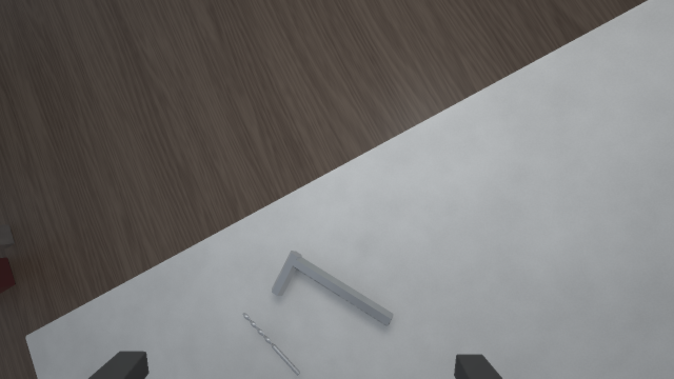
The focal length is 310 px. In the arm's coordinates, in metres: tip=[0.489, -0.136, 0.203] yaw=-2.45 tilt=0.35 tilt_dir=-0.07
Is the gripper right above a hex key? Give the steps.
Hex key: pixel (330, 284)
Spot straight below the gripper: (360, 280)
Error right in the image ≈ -0.019 m
Error up in the image ≈ -0.002 m
Image right, in the arm's axes = (cos(yaw), sin(yaw)) = (cos(-2.45), sin(-2.45)) = (-0.770, -0.638)
Image up, in the arm's axes = (-sin(yaw), cos(yaw)) = (0.638, -0.770)
Move = error right × image right + error up × image up = -0.019 × (-0.770, -0.638) + (-0.002) × (0.638, -0.770) = (0.013, 0.014) m
Goal = tip + move = (0.489, -0.136) + (0.013, 0.014) = (0.502, -0.122) m
Length of the move = √(0.013² + 0.014²) = 0.019 m
Lined up (within 0.02 m)? 0.019 < 0.02, so yes
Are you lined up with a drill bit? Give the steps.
Drill bit: pixel (273, 345)
Spot straight below the gripper: (360, 280)
Error right in the image ≈ -0.065 m
Error up in the image ≈ -0.053 m
Image right, in the arm's axes = (cos(yaw), sin(yaw)) = (cos(-2.45), sin(-2.45)) = (-0.770, -0.638)
Image up, in the arm's axes = (-sin(yaw), cos(yaw)) = (0.638, -0.770)
Move = error right × image right + error up × image up = -0.065 × (-0.770, -0.638) + (-0.053) × (0.638, -0.770) = (0.016, 0.082) m
Goal = tip + move = (0.489, -0.136) + (0.016, 0.082) = (0.505, -0.054) m
Length of the move = √(0.016² + 0.082²) = 0.084 m
Lined up (within 0.02 m)? 0.084 ≥ 0.02, so no
